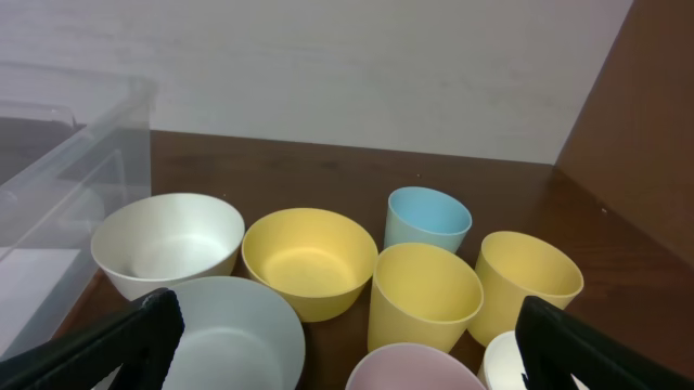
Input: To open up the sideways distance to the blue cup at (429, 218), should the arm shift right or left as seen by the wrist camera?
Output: Left
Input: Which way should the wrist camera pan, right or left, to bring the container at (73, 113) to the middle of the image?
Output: Left
